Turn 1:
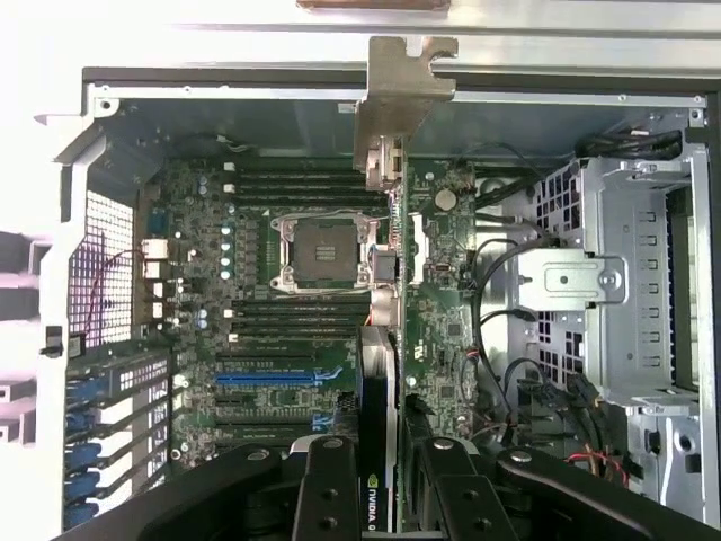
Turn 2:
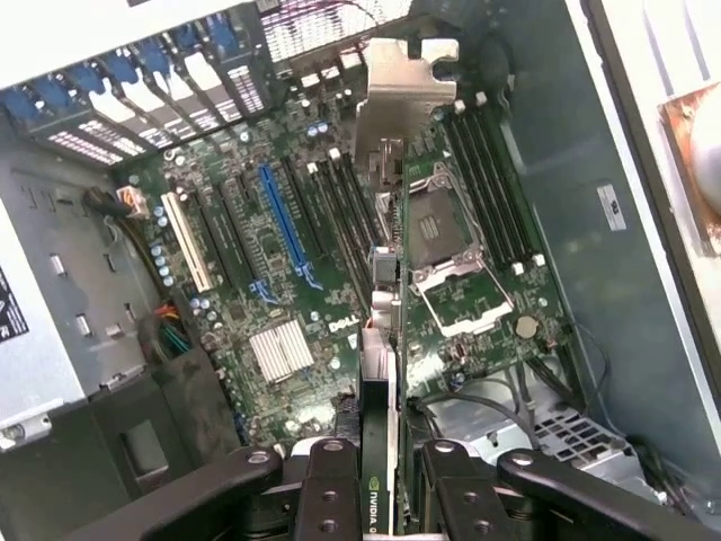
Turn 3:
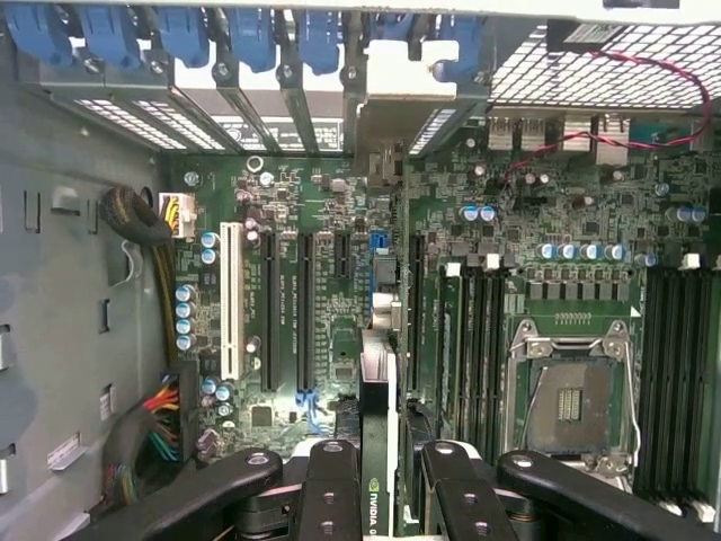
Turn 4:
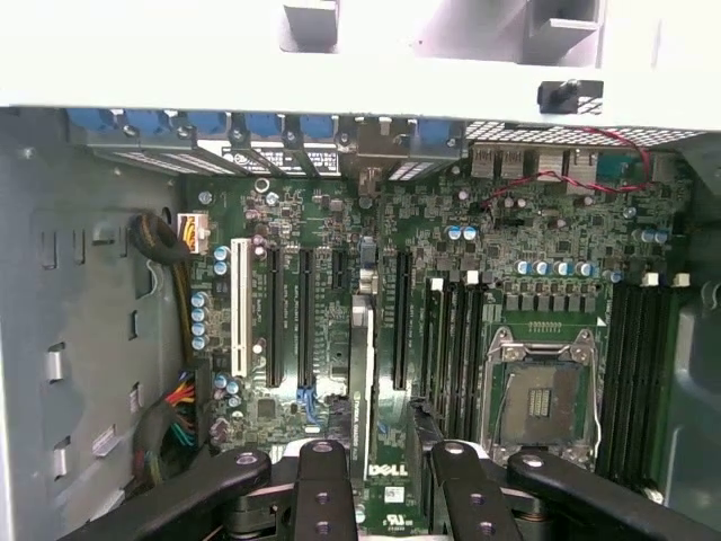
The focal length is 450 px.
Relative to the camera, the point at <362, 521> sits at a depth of 304 mm.
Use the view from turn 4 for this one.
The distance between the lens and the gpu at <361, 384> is 215 mm.
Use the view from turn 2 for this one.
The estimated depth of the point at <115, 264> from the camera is 327 mm.
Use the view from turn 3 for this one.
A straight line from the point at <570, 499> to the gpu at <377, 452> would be 55 mm long.
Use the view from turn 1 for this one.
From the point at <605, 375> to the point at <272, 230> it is 308 mm.
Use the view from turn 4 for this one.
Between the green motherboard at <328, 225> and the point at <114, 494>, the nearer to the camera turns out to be the point at <114, 494>.
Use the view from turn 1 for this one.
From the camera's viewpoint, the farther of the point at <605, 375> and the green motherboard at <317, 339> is the green motherboard at <317, 339>.
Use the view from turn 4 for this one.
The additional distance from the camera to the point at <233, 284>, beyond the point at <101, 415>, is 71 mm.
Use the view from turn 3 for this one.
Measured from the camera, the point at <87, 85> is 138 mm away.
